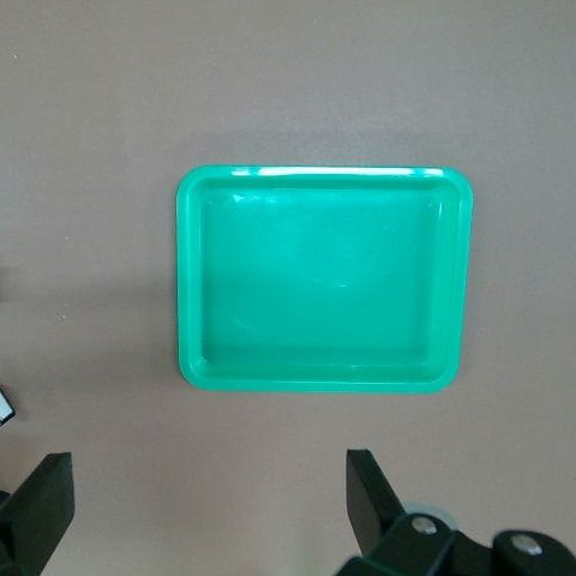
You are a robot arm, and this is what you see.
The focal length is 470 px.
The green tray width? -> about 12.9 in
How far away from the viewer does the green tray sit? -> about 22.0 in
